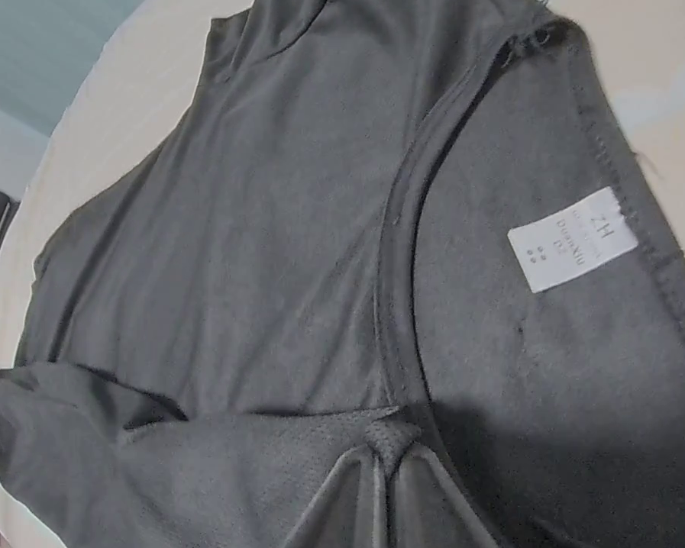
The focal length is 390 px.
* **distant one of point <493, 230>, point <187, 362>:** Point <187, 362>
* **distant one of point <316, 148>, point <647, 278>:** Point <316, 148>
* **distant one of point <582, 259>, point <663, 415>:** Point <582, 259>
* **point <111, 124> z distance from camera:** 0.498 m
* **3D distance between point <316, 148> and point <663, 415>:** 0.160 m
